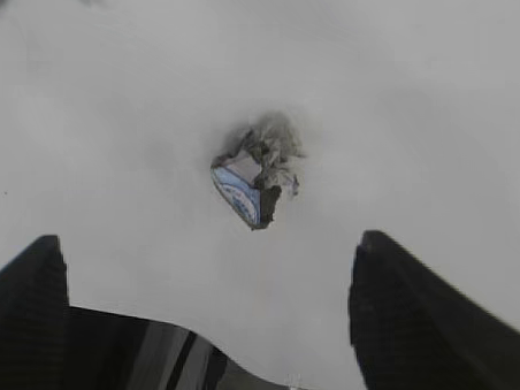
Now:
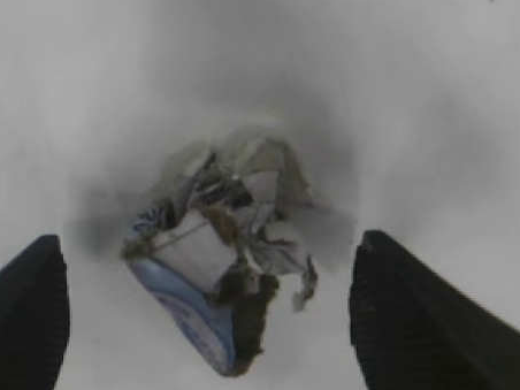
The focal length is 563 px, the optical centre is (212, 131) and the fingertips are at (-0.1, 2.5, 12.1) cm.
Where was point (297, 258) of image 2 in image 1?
[289, 176]
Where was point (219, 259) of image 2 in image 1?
[254, 167]
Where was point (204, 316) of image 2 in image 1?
[247, 195]
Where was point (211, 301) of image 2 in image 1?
[251, 187]
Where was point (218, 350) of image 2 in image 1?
[253, 212]
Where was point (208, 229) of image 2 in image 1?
[250, 158]
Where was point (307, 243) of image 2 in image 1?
[294, 169]
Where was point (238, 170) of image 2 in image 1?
[263, 136]
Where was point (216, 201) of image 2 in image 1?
[253, 148]
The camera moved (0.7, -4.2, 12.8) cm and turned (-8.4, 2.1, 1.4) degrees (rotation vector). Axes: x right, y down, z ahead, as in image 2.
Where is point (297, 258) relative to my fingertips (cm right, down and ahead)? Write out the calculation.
Same point in image 1: (289, 176)
Lens distortion: small
Corrected for the turn = (289, 176) rotated by (8.4, -2.1, -1.4) degrees = (268, 92)
Shift in y = 92 − 258 = -166 px
Pixels from centre = 92 − 131 = -39 px
Depth = (focal length × move down − pixels from centre × move ahead) ÷ shift = (563 × (-4.2) − (-39) × 12.8) ÷ (-166) = (-2364.6 − (-499.2)) ÷ (-166) = -1865.4 ÷ (-166) = 11.2 cm
Right of the camera = (x − centre x) × depth ÷ focal length = (297 − 212) × 11.2 ÷ 563 = 1.7 cm
Down from the camera = (y − centre y) × depth ÷ focal length = (258 − 131) × 11.2 ÷ 563 = 2.5 cm
From the fingertips = (right, down, depth) − fingertips = (1.7, 2.5, 11.2) − (-0.1, 2.5, 12.1) = (1.8, 0.0, -0.9) cm
Would the fingertips close on that exact spot? yes
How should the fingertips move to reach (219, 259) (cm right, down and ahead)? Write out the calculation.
Same point in image 1: (254, 167)
Lens distortion: small
Corrected for the turn = (254, 167) rotated by (8.4, -2.1, -1.4) degrees = (233, 84)
Shift in y = 84 − 259 = -175 px
Pixels from centre = 84 − 131 = -47 px
Depth = (focal length × move down − pixels from centre × move ahead) ÷ shift = (563 × (-4.2) − (-47) × 12.8) ÷ (-175) = (-2364.6 − (-601.6)) ÷ (-175) = -1763 ÷ (-175) = 10.1 cm
Right of the camera = (x − centre x) × depth ÷ focal length = (219 − 212) × 10.1 ÷ 563 = 0.1 cm
Down from the camera = (y − centre y) × depth ÷ focal length = (259 − 131) × 10.1 ÷ 563 = 2.3 cm
From the fingertips = (right, down, depth) − fingertips = (0.1, 2.3, 10.1) − (-0.1, 2.5, 12.1) = (0.2, -0.2, -2.0) cm
Would the fingertips close on that exact spot? maybe
